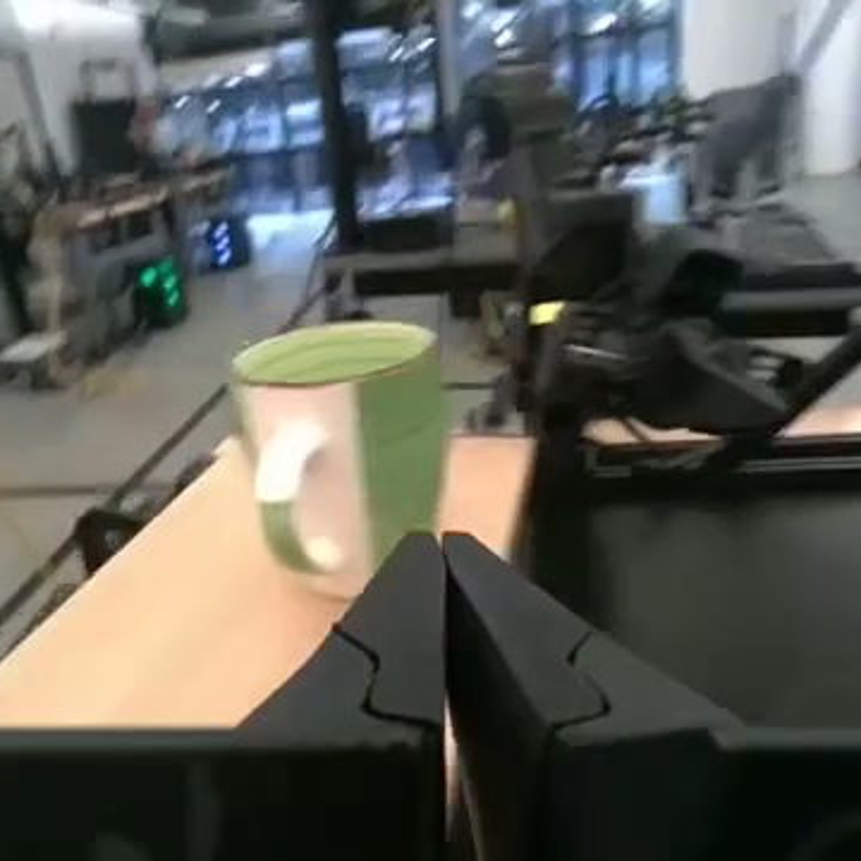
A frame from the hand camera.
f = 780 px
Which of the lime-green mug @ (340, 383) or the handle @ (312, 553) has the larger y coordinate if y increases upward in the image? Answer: the lime-green mug
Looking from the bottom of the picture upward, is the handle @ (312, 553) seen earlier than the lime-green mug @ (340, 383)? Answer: yes
